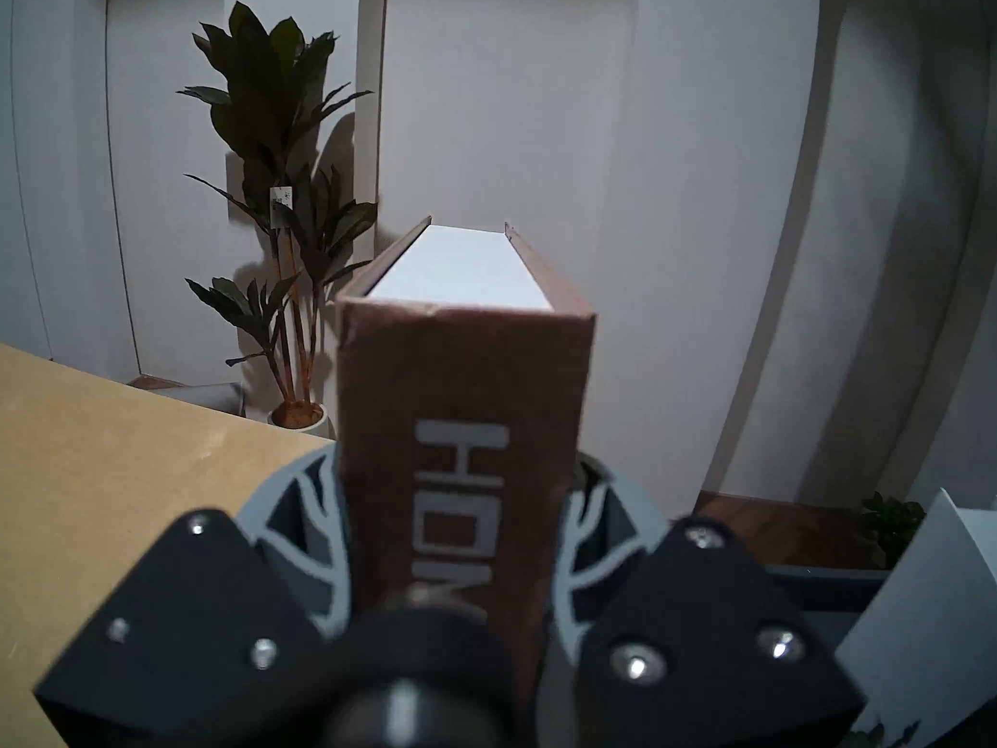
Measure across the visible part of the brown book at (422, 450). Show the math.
Actual size ~ 4.3 cm
Edges: (340, 440), (574, 471)
Size in pixels = sqrt((574 - 340)**2 + (471 - 440)**2) = 236 px
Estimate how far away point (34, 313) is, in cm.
200.5
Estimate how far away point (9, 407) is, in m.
0.692
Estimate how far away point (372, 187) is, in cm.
163.6
